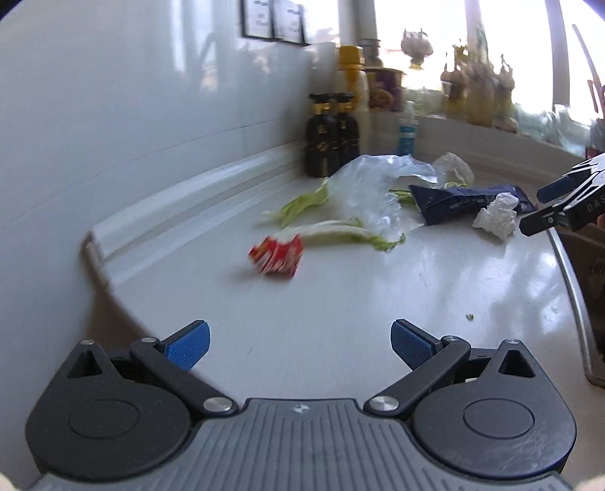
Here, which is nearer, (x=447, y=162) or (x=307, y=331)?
(x=307, y=331)

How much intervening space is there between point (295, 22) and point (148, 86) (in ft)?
0.98

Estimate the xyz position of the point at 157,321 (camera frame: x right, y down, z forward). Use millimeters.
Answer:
(-116, 53, 200)

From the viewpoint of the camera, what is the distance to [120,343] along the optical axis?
0.28 metres

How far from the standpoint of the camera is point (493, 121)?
43.0cm

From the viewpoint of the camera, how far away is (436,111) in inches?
19.80

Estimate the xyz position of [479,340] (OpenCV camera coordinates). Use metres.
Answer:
(0.125, 0.059, 0.163)

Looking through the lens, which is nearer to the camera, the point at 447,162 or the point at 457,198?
the point at 457,198

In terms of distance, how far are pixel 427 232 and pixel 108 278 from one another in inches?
13.74

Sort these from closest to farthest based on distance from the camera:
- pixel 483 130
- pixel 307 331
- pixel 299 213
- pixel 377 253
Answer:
1. pixel 307 331
2. pixel 377 253
3. pixel 299 213
4. pixel 483 130

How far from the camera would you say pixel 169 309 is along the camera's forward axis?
0.701 feet

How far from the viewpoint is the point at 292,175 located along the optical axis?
18.35 inches

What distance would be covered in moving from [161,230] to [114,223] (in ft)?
0.19

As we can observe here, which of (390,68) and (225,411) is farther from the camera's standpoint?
(390,68)

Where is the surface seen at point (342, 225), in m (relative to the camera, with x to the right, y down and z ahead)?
(0.042, -0.031, 0.282)

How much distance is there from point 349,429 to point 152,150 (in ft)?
1.03

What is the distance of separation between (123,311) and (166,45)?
0.29m

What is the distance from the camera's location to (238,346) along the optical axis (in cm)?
17.9

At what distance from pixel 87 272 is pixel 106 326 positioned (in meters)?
0.07

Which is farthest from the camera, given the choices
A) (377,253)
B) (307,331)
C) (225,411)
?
(377,253)

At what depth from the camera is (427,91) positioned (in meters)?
0.49

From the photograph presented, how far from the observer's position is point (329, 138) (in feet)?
1.45

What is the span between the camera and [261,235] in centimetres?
31.2
